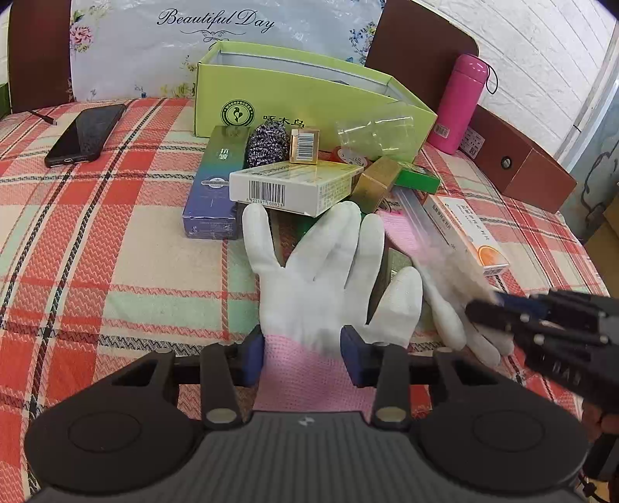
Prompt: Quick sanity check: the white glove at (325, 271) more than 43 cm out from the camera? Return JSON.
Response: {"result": false}

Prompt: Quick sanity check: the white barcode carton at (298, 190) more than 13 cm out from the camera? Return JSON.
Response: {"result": true}

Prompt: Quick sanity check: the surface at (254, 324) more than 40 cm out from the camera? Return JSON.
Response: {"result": false}

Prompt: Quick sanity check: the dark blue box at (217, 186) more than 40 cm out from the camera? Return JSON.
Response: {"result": false}

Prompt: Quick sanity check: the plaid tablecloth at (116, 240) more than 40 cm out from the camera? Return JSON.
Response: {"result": false}

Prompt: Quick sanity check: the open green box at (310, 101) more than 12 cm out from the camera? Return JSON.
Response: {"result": true}

